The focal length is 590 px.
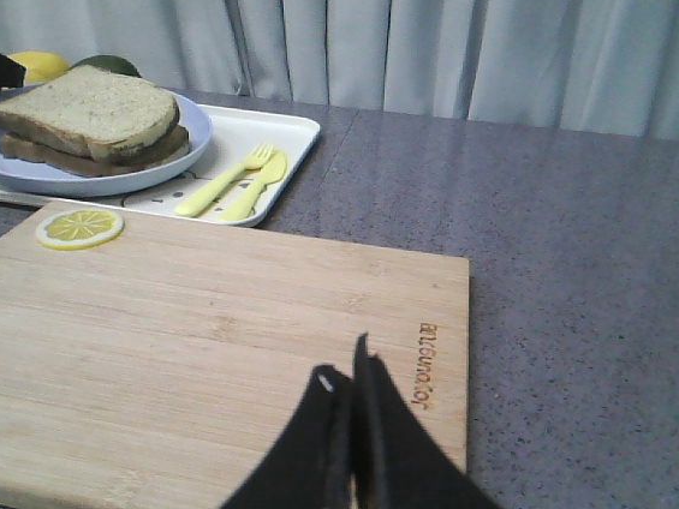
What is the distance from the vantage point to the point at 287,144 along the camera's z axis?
635 mm

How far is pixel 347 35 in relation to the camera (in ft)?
2.352

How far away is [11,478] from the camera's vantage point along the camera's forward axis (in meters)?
0.260

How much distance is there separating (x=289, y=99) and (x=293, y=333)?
1.636 feet

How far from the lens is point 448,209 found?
0.533m

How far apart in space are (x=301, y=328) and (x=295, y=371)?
36 mm

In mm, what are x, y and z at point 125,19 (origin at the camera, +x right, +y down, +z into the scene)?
(-276, -303, 766)

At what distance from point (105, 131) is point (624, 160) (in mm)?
535

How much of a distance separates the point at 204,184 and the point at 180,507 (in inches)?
13.51

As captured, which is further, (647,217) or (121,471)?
(647,217)

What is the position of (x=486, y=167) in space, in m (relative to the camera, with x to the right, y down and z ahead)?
(0.153, -0.091, 0.620)

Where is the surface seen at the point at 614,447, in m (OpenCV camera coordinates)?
(0.143, 0.100, 0.311)

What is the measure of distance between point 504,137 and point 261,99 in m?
0.316

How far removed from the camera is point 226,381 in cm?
31.4

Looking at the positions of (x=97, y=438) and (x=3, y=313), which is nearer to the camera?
(x=97, y=438)

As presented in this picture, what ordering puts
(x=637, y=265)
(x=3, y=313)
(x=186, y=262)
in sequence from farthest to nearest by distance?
(x=637, y=265) > (x=186, y=262) > (x=3, y=313)

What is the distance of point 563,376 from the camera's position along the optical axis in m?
0.354

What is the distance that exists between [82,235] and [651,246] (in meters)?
0.448

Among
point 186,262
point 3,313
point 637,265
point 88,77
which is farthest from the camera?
point 88,77

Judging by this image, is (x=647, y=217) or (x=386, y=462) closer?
(x=386, y=462)

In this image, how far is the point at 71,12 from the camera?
775mm

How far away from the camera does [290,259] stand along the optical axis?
41.6 centimetres

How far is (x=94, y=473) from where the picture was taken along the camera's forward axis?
0.867ft
